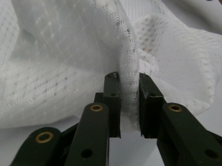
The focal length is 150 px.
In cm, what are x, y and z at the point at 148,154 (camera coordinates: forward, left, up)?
(15.1, -3.8, -7.2)

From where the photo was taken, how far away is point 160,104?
0.265ft

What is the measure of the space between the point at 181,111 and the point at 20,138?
0.376 ft

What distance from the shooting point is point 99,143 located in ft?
0.176

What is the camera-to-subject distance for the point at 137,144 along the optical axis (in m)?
0.151

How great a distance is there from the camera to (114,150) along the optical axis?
5.52 inches

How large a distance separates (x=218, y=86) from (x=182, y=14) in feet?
0.490

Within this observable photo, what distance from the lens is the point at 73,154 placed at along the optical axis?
4.9cm

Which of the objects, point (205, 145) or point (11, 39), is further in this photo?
point (11, 39)

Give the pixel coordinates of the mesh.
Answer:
(130,86)

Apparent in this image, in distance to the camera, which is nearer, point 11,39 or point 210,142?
point 210,142

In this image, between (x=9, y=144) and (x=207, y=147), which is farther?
(x=9, y=144)

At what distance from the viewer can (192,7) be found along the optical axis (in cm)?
30.7

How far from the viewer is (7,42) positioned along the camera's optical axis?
145 millimetres

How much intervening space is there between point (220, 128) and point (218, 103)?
39 millimetres

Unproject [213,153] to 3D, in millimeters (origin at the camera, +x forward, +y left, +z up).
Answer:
(50, -34, -24)

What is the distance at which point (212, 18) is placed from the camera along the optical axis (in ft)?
1.046

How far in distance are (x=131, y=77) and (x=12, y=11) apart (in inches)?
6.03
